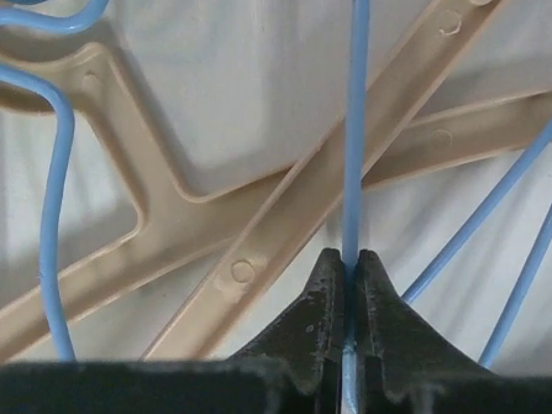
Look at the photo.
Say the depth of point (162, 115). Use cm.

16.1cm

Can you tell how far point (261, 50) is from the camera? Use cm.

15.2cm

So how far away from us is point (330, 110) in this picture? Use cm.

15.1cm

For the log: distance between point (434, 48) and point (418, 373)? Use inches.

3.8in

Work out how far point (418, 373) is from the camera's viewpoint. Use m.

0.069m

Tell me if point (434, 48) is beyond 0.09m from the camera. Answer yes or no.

Yes

